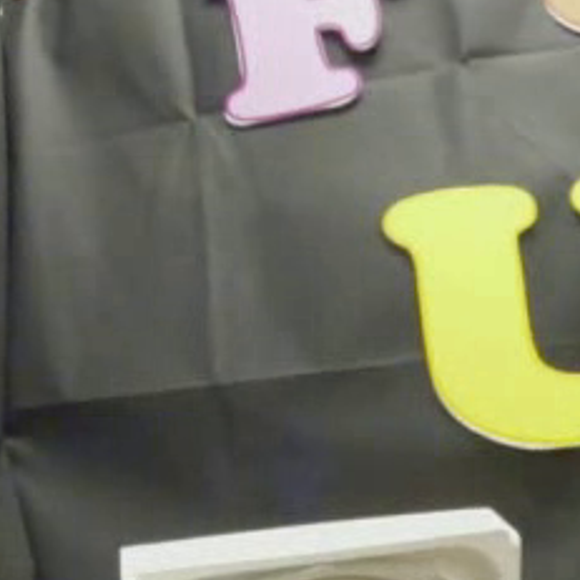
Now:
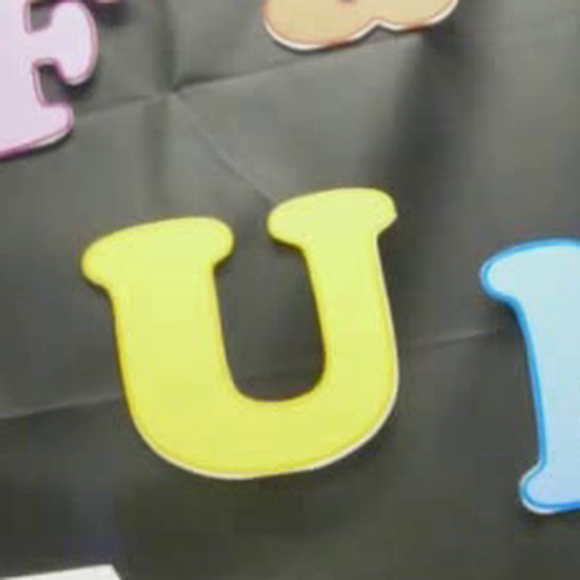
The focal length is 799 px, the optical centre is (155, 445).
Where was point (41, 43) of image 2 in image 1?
[322, 10]
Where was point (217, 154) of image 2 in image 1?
[511, 127]
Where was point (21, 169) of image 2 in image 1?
[309, 130]
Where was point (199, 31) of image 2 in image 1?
[480, 8]
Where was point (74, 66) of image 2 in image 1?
[358, 33]
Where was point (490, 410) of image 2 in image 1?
out of view
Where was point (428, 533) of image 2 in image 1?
out of view
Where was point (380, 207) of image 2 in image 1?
out of view
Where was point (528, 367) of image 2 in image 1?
out of view
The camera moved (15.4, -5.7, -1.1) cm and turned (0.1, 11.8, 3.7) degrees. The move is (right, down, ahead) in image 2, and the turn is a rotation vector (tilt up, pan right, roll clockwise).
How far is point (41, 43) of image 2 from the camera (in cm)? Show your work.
In image 1: (322, 10)
Lens distortion: too large to triangulate
Estimated depth ~ 98.8 cm
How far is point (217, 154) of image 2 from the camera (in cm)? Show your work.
In image 1: (511, 127)
Lens distortion: too large to triangulate
Estimated depth ~ 91.0 cm
